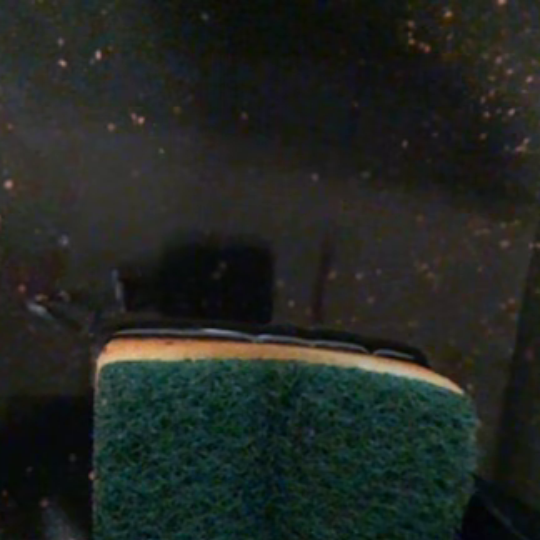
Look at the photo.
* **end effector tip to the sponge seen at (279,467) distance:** 2.7 cm.
